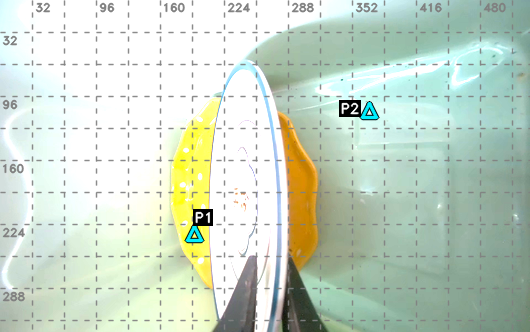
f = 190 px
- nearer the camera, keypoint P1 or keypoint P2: Keypoint P2.
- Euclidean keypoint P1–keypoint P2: 228 mm.
